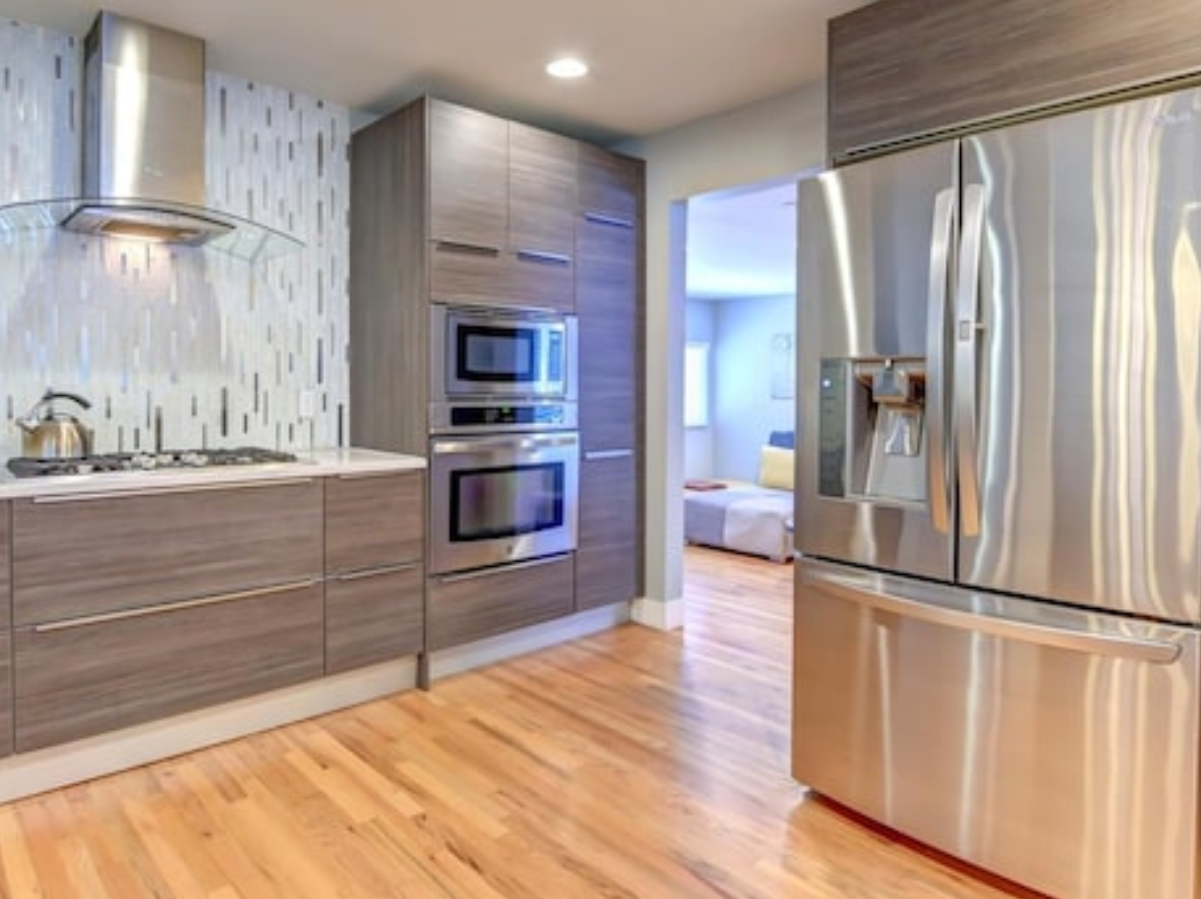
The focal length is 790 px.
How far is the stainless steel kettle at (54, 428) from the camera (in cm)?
267.3
